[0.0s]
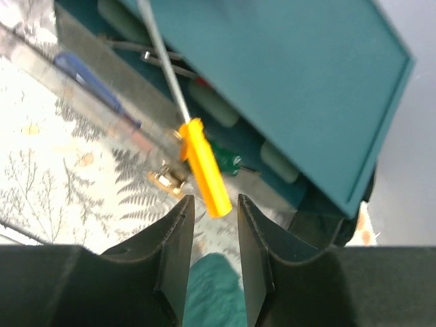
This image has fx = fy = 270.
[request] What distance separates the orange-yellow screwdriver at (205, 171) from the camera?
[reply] 177 mm
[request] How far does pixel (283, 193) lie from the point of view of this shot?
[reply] 321 mm
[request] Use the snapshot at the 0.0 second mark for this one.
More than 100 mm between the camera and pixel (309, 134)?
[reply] Yes
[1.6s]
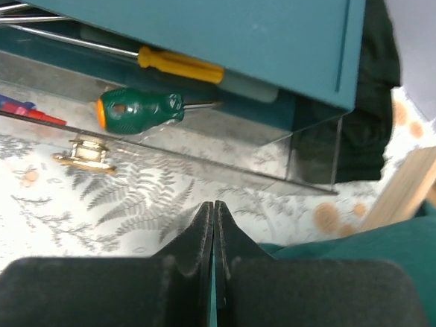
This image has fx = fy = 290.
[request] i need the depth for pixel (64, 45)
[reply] 225 mm
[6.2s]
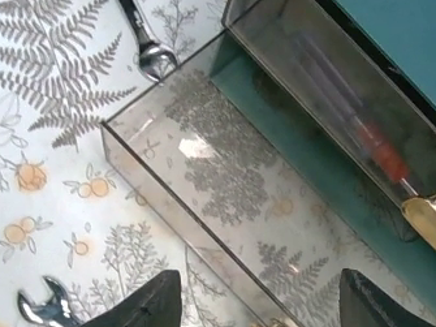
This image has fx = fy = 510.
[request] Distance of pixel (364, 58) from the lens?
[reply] 237 mm
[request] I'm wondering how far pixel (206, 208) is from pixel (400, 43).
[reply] 180 mm
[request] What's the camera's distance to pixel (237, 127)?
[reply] 386 mm
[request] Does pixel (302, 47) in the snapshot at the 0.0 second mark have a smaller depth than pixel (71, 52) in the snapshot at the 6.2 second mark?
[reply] Yes
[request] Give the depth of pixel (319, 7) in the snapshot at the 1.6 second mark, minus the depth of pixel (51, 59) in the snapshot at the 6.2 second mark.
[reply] -168 mm
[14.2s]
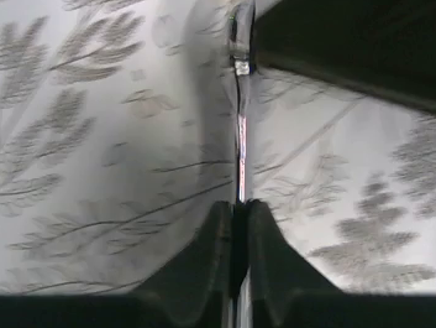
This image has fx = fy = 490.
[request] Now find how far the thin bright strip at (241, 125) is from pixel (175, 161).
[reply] 24 mm
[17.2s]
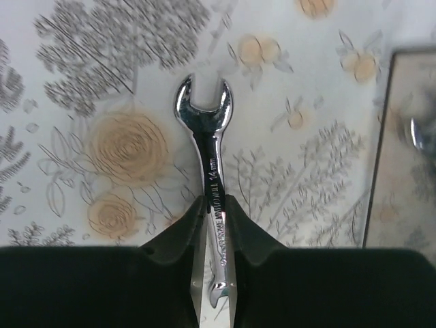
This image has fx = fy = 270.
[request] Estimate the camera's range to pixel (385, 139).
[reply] 152 mm
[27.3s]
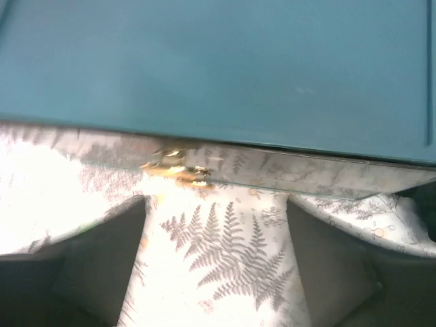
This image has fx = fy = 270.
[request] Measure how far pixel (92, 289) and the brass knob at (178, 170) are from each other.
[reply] 110 mm
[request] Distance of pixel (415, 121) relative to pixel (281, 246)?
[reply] 185 mm
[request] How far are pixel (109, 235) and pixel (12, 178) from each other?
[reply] 355 mm
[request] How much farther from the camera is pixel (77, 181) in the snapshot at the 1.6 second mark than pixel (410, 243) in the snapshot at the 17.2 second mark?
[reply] 109 mm
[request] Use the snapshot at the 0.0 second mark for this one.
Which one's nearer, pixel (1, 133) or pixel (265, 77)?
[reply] Pixel (265, 77)
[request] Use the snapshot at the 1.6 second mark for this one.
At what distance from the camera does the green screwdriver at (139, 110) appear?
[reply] 202 mm
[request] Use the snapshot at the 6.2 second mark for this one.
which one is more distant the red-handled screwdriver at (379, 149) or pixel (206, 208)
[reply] Pixel (206, 208)
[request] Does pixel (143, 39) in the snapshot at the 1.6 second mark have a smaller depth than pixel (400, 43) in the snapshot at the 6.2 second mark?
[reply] Yes
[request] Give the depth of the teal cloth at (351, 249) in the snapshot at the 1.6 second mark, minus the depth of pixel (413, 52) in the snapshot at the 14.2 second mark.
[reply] 149 mm
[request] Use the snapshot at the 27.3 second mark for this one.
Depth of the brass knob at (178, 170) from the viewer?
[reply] 190 mm
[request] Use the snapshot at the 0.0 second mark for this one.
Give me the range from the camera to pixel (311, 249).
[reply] 73 mm
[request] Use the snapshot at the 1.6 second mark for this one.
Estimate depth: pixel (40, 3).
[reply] 150 mm
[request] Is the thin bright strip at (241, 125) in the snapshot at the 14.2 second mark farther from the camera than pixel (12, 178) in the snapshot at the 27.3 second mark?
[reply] No
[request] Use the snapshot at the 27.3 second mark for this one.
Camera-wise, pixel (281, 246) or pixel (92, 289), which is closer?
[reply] Pixel (92, 289)
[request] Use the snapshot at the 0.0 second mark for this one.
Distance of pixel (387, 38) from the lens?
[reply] 313 mm
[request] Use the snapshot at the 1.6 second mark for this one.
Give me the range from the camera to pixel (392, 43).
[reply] 394 mm
